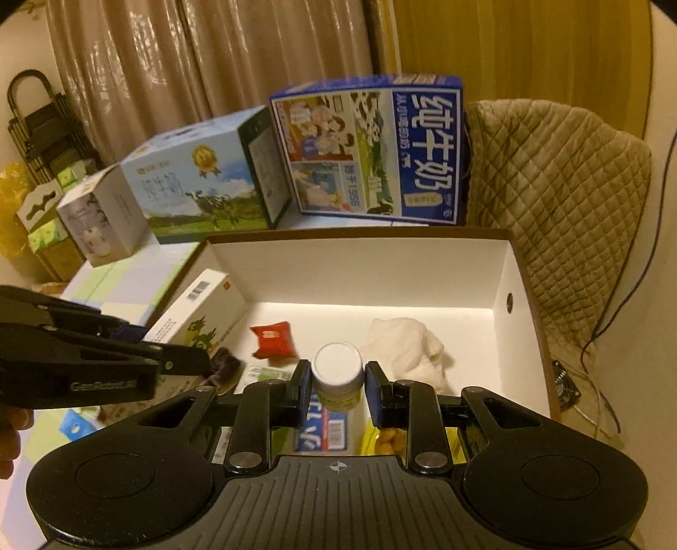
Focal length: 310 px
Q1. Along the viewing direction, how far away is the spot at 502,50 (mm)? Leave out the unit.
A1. 334

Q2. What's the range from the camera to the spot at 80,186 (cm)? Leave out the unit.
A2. 49.3

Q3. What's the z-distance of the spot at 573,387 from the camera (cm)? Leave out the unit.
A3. 51.8

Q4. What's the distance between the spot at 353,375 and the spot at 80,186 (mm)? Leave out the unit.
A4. 728

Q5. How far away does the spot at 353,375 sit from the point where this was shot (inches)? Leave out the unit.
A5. 5.0

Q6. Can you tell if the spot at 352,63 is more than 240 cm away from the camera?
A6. no

